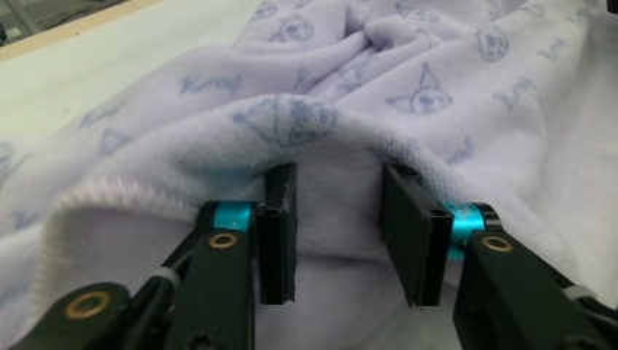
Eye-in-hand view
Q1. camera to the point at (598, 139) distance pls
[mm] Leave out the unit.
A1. 168

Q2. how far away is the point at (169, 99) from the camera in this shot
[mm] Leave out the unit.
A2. 127

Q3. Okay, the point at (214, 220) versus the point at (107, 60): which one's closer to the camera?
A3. point at (214, 220)

